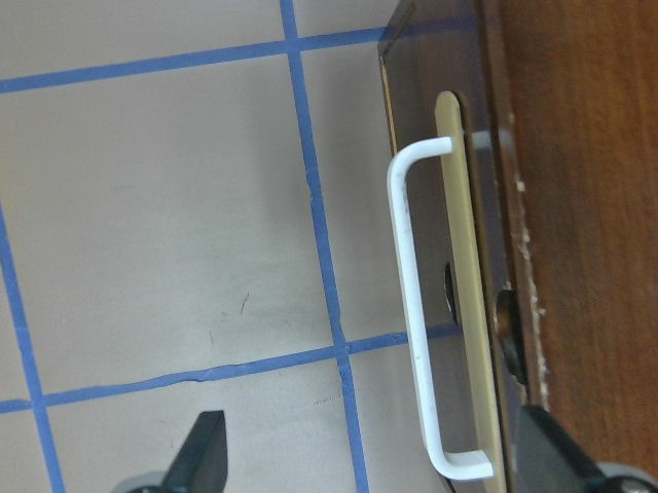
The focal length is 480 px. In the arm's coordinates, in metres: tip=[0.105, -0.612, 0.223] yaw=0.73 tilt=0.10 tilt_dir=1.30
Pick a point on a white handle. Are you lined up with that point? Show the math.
White handle: pixel (471, 464)
Where the gripper would land: (326, 303)
Offset right in the picture ≈ 0.060 m
Offset up in the picture ≈ -0.053 m
Picture right, in the arm's axes = (cos(yaw), sin(yaw)) = (cos(0.73), sin(0.73)) = (0.745, 0.667)
Picture up, in the arm's axes = (-sin(yaw), cos(yaw)) = (-0.667, 0.745)
Move = offset right · picture right + offset up · picture up = 0.060 · (0.745, 0.667) + (-0.053) · (-0.667, 0.745) = (0.080, 0.001) m
Goal = tip + move = (0.105, -0.612) + (0.080, 0.001) = (0.185, -0.611) m
Length of the move = √(0.080² + 0.001²) = 0.080 m
Lined up (within 0.02 m)? 0.080 ≥ 0.02, so no
